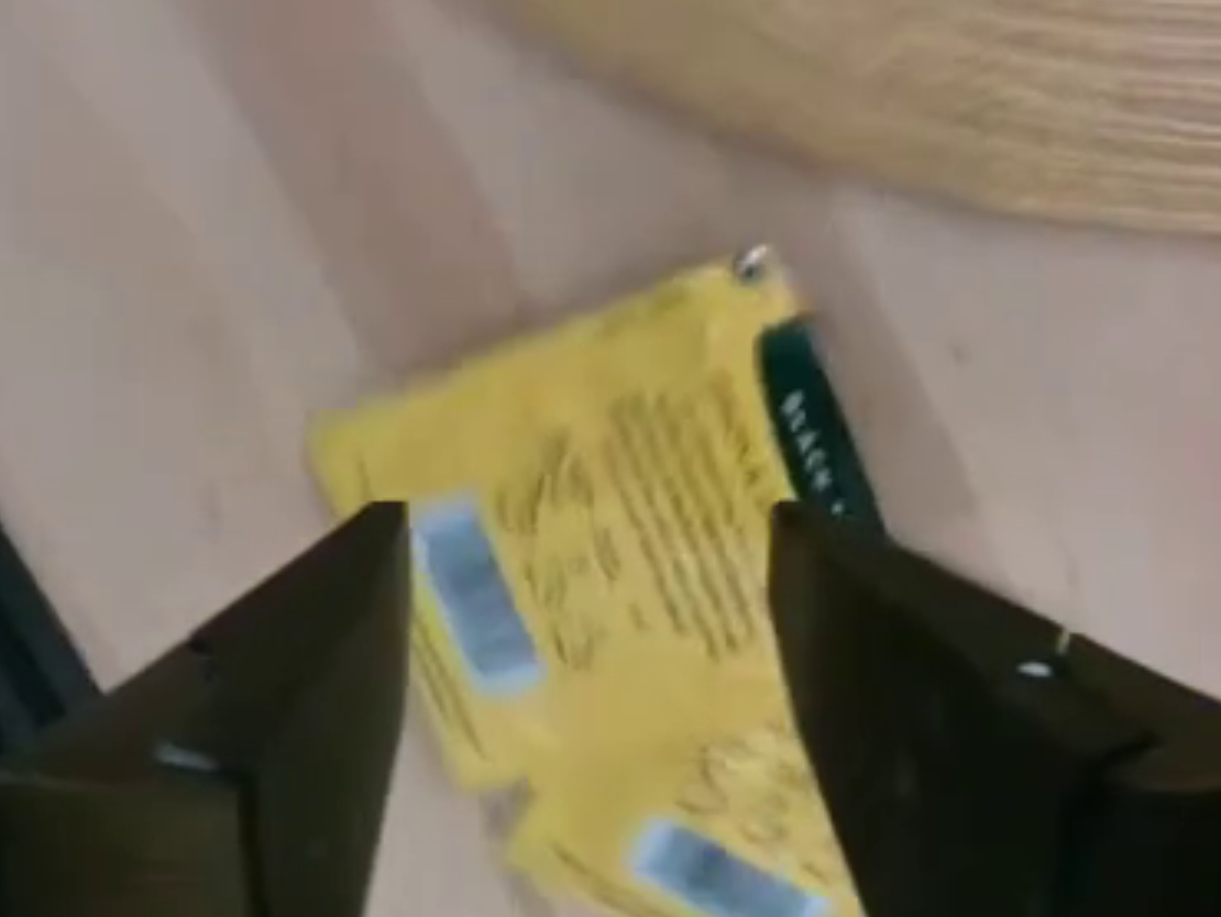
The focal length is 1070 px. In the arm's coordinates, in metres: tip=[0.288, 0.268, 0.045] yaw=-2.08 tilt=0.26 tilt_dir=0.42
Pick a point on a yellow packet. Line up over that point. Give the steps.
Yellow packet: at (592, 460)
Where the gripper would land: (642, 458)
Offset right in the image ≈ -0.008 m
Offset up in the image ≈ -0.001 m
Image right, in the arm's axes = (cos(yaw), sin(yaw)) = (cos(-2.08), sin(-2.08)) = (-0.487, -0.873)
Image up, in the arm's axes = (-sin(yaw), cos(yaw)) = (0.873, -0.487)
Move = offset right × image right + offset up × image up = -0.008 × (-0.487, -0.873) + (-0.001) × (0.873, -0.487) = (0.003, 0.007) m
Goal = tip + move = (0.288, 0.268) + (0.003, 0.007) = (0.291, 0.275) m
Length of the move = √(0.003² + 0.007²) = 0.008 m
Lined up to begin with (within 0.02 m)? 0.008 < 0.02, so yes
